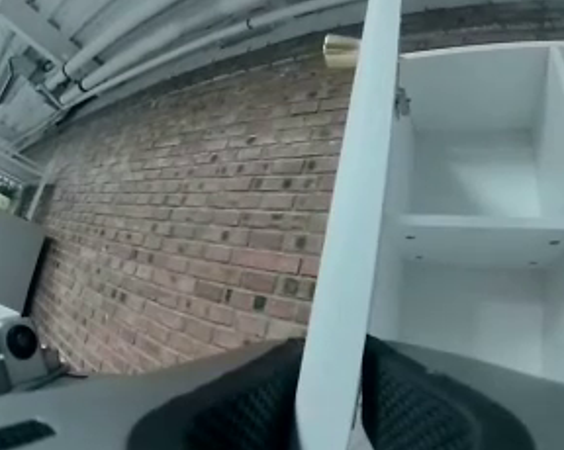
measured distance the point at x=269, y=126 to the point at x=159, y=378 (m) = 1.01
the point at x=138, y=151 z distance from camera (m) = 1.45
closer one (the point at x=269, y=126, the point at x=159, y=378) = point at x=159, y=378
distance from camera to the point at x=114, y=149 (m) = 1.63
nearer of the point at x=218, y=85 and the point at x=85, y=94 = point at x=218, y=85
